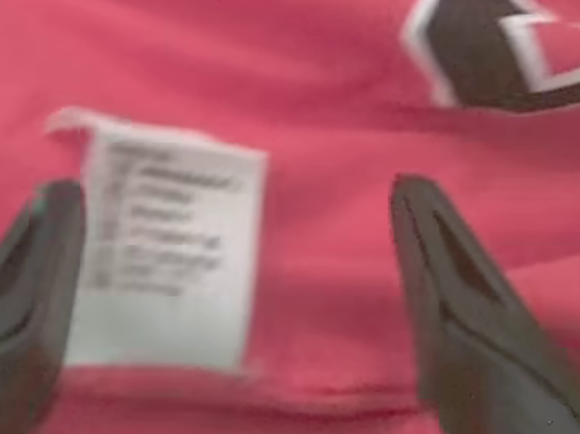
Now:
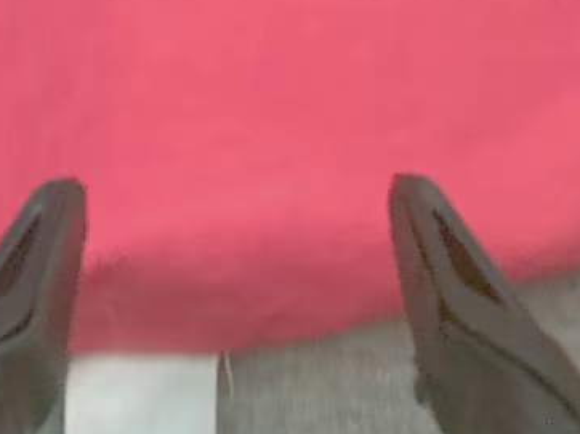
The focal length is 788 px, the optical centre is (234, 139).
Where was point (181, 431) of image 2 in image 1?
out of view
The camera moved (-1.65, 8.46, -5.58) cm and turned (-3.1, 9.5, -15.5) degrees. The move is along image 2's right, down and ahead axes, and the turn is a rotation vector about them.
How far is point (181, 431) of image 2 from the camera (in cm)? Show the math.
In image 1: out of view, so can't triangulate
Depth by eye: about 12.8 cm
